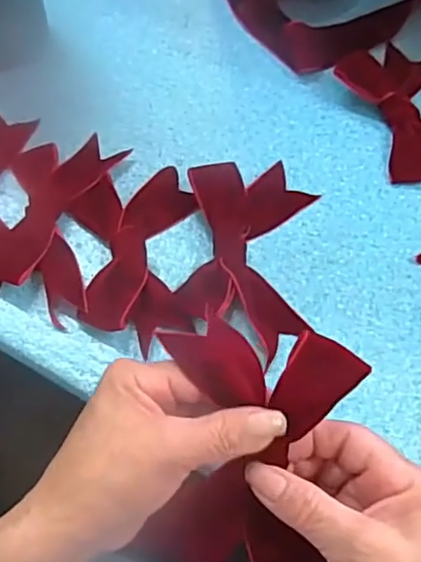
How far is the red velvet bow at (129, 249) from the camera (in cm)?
40.8
